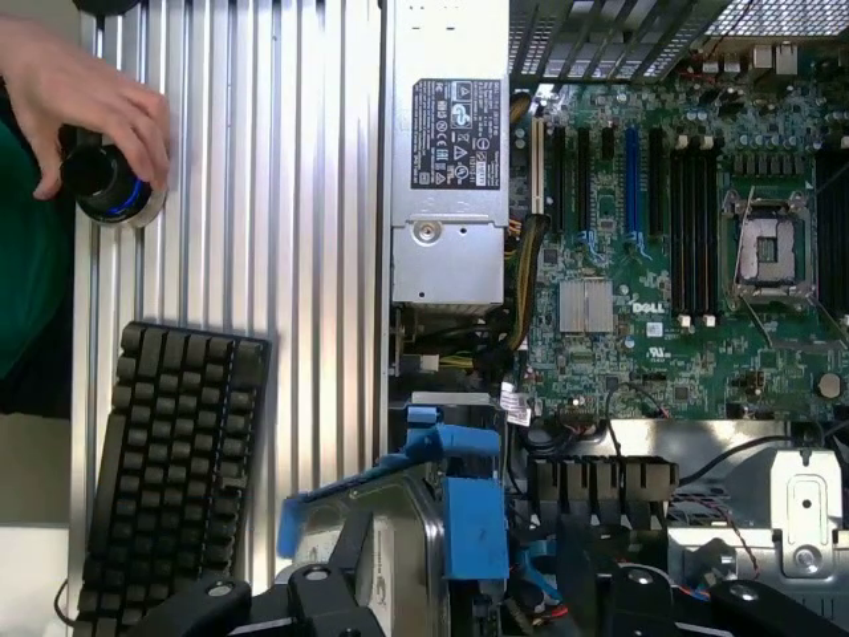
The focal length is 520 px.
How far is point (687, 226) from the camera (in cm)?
43.2
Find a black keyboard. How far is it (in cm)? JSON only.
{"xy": [187, 397], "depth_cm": 42.1}
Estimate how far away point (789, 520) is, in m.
0.346
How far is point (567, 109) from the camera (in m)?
0.438
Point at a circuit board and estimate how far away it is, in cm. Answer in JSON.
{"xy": [747, 357], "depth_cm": 43.0}
